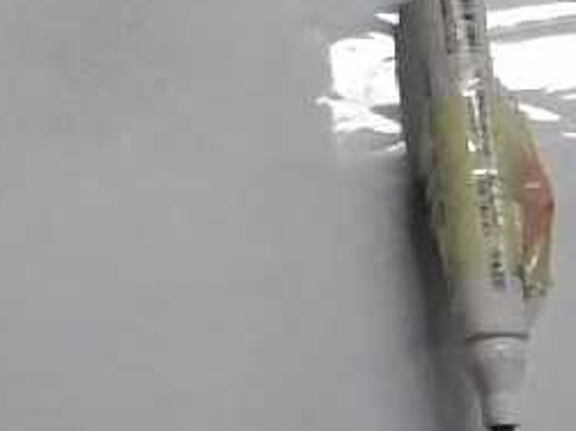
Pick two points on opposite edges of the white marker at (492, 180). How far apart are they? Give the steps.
Physical size ~ 3.0 cm
Opposite edges: (417, 199), (544, 168)
Size in pixels = sqrt((544 - 417)**2 + (199 - 168)**2) = 131 px
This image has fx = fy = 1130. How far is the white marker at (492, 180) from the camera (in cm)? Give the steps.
Distance = focal length * physical size / size in pixels = 1130 * 3.0 / 131 = 25.9 cm
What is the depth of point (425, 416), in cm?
25.3
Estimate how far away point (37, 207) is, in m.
0.272
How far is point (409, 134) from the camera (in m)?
0.274
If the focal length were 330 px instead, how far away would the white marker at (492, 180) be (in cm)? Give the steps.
Distance = focal length * physical size / size in pixels = 330 * 3.0 / 131 = 7.6 cm
